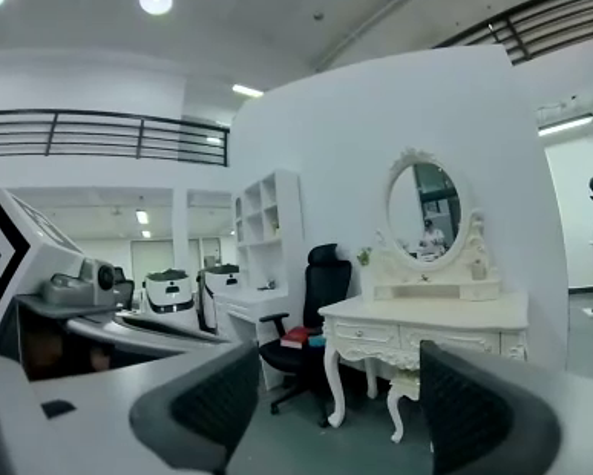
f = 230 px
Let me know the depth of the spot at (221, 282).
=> roughly 8.0 feet
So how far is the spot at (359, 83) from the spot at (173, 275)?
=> roughly 7.5 feet
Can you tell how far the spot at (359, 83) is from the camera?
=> roughly 4.2 feet
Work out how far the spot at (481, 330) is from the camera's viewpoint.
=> roughly 1.5 feet
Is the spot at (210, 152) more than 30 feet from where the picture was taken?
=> no
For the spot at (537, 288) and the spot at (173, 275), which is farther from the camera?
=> the spot at (173, 275)
